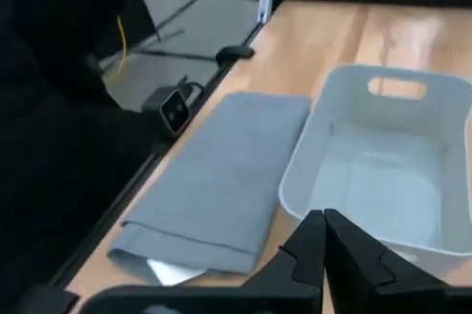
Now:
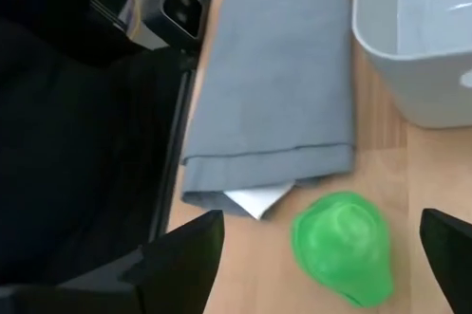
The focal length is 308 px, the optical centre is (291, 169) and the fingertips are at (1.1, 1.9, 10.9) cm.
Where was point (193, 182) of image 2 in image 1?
[126, 243]
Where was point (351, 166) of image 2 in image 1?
[251, 271]
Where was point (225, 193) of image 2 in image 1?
[148, 260]
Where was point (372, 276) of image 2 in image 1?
out of view
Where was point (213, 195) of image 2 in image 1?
[133, 259]
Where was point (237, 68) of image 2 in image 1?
[197, 170]
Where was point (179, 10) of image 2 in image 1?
[172, 111]
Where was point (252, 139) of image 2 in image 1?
[187, 226]
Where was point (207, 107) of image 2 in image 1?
[162, 189]
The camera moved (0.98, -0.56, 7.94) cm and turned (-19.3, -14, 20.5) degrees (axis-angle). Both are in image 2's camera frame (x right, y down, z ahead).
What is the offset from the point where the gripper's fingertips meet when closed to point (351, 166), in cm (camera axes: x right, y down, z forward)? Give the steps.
Same point in image 1: (251, 271)
Lens distortion: small
Without the rotation = (251, 271) rotated by (19.3, 14, -20.5) degrees = (344, 160)
Disparity in x = 344 − 351 = -7 px, too small to triangulate
Depth by eye ≈ 18.9 cm
Right of the camera = (x − centre x) × depth ÷ focal length = (351 − 291) × 18.9 ÷ 308 = 3.7 cm
Down from the camera = (y − centre y) × depth ÷ focal length = (166 − 169) × 18.9 ÷ 308 = -0.2 cm
From the fingertips = (right, down, depth) − fingertips = (3.7, -0.2, 18.9) − (1.1, 1.9, 10.9) = (2.6, -2.1, 8.0) cm
If I closed now, would that point be between the fingertips? no
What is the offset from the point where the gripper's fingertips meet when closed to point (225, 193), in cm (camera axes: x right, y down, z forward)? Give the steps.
Same point in image 1: (148, 260)
Lens distortion: small
Without the rotation = (148, 260) rotated by (19.3, 14, -20.5) degrees = (254, 179)
Disparity in x = 254 − 225 = 29 px
Pixels from centre = 254 − 291 = -37 px
Depth = (focal length × move right − pixels from centre × move ahead) ÷ disparity = (308 × 0.98 − (-37) × 7.94) ÷ 29 = (301.84 − (-293.78)) ÷ 29 = 595.62 ÷ 29 = 20.5 cm
Right of the camera = (x − centre x) × depth ÷ focal length = (225 − 291) × 20.5 ÷ 308 = -4.4 cm
Down from the camera = (y − centre y) × depth ÷ focal length = (193 − 169) × 20.5 ÷ 308 = 1.6 cm
From the fingertips = (right, down, depth) − fingertips = (-4.4, 1.6, 20.5) − (1.1, 1.9, 10.9) = (-5.5, -0.3, 9.6) cm
If I closed now, would that point be between the fingertips? no
